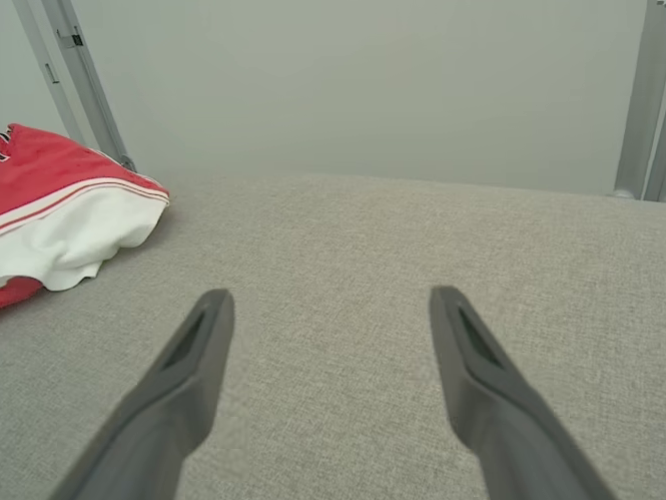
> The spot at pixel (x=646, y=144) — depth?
63.5 centimeters
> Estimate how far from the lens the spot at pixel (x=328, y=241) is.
38.4 centimeters
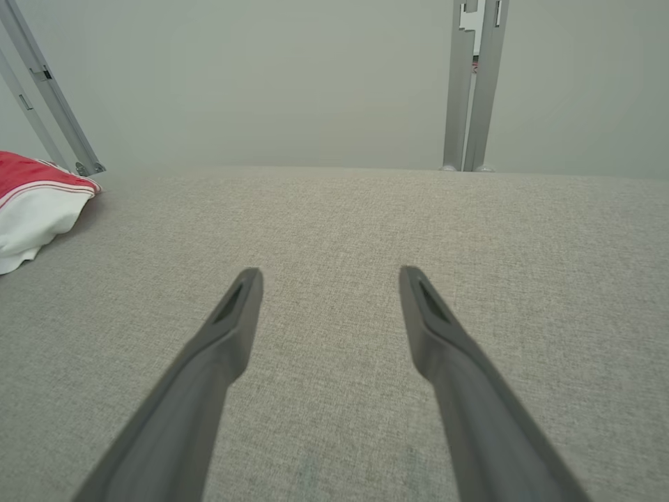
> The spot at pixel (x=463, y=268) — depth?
24.7 centimeters
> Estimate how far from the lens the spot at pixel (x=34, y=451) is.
18.2 centimeters
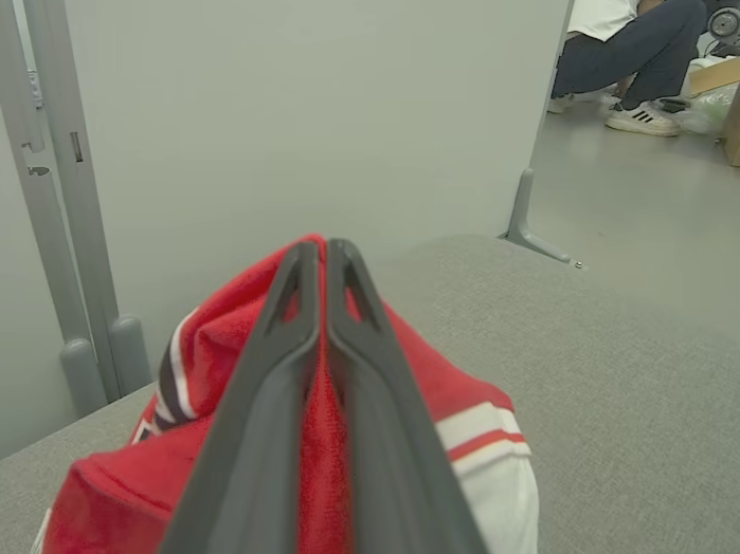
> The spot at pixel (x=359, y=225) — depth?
95.4 centimeters
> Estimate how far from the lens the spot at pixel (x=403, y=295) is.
59.3 centimeters
